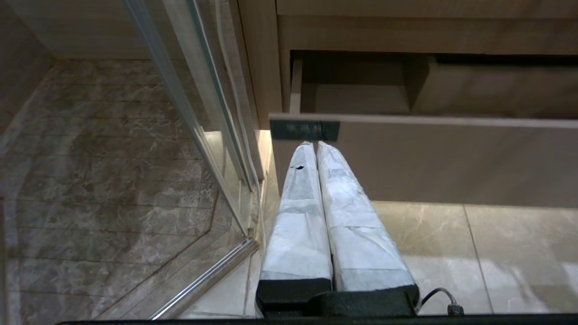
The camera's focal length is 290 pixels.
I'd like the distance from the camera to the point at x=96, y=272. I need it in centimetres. about 70.3cm
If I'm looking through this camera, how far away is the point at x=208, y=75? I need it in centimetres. about 42.1cm
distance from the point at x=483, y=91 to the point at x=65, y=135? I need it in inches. about 45.1in
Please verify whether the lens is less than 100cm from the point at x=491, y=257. yes
